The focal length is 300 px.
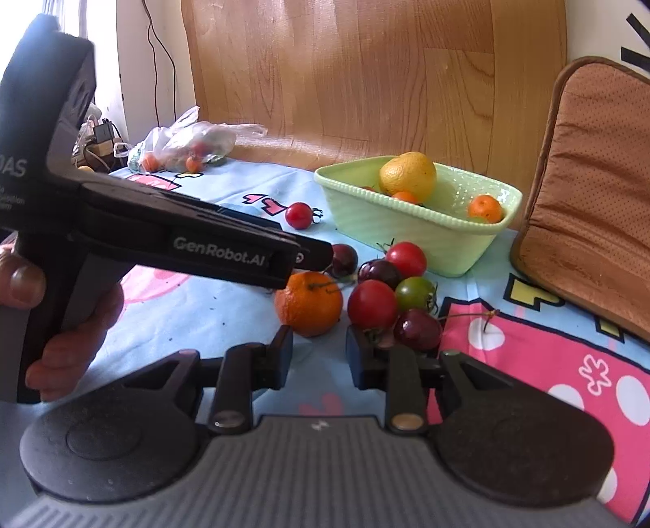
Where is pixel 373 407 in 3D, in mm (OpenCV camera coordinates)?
(26, 70, 131)

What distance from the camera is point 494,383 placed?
69mm

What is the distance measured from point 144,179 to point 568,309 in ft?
2.052

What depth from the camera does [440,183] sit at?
0.331 meters

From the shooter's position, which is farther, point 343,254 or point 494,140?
point 494,140

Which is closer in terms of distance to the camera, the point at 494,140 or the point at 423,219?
the point at 423,219

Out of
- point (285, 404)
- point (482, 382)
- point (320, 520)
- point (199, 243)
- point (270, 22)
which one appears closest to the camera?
point (320, 520)

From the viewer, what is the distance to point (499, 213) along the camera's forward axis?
0.881ft

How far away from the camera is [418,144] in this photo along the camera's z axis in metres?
0.379

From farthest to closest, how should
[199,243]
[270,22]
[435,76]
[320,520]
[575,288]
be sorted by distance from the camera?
[270,22] > [435,76] > [575,288] > [199,243] > [320,520]

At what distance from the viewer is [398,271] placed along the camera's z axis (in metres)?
0.196

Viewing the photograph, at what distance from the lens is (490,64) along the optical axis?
25.2cm

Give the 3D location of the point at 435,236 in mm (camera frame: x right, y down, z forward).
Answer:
(81, -18, 201)

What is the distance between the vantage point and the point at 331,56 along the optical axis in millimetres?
374

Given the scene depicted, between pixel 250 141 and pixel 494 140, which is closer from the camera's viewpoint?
pixel 494 140

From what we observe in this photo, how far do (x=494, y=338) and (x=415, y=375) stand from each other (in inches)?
4.61

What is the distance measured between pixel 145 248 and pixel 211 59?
0.673 m

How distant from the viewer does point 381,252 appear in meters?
0.251

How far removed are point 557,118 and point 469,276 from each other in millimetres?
226

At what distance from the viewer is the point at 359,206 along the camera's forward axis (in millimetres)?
238

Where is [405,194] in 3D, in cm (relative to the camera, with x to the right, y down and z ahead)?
(8.7, -6.8, 29.1)

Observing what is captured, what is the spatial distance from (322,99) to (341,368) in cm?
42.1

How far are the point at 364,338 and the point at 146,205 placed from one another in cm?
9.2
